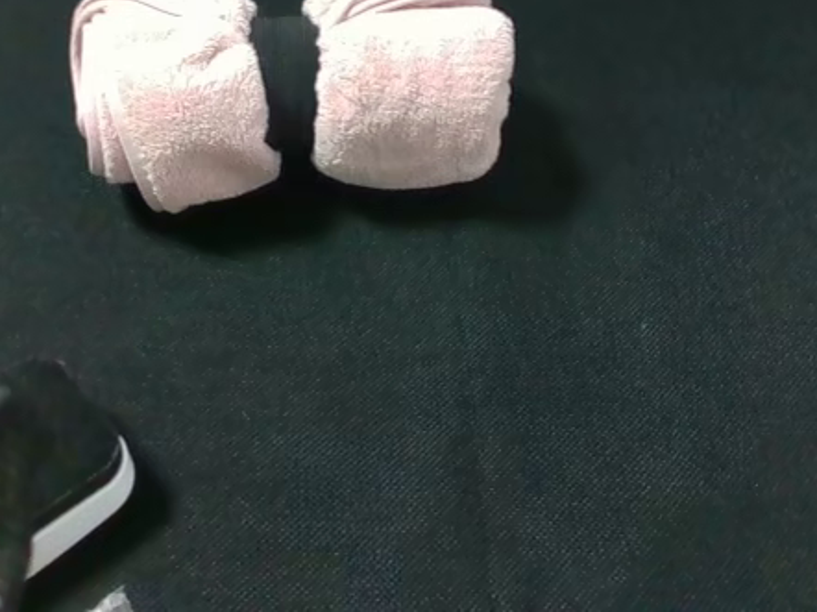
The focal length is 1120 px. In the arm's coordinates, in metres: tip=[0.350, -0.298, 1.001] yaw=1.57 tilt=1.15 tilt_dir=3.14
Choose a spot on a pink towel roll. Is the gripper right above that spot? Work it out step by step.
Pink towel roll: pixel (296, 74)
Going straight down, the gripper lands: below the picture
Error right in the picture ≈ -0.034 m
Error up in the picture ≈ 0.282 m
Picture right, in the arm's axes = (cos(yaw), sin(yaw)) = (cos(1.57), sin(1.57)) = (0.001, 1.000)
Picture up, in the arm's axes = (-sin(yaw), cos(yaw)) = (-1.000, 0.001)
Move = error right * picture right + error up * picture up = -0.034 * (0.001, 1.000) + 0.282 * (-1.000, 0.001) = (-0.282, -0.034) m
New position = tip + move = (0.350, -0.298) + (-0.282, -0.034) = (0.068, -0.332) m
Distance to move = sqrt((-0.282)^2 + (-0.034)^2) = 0.284 m
Lined up (within 0.02 m)? 0.284 >= 0.02, so no
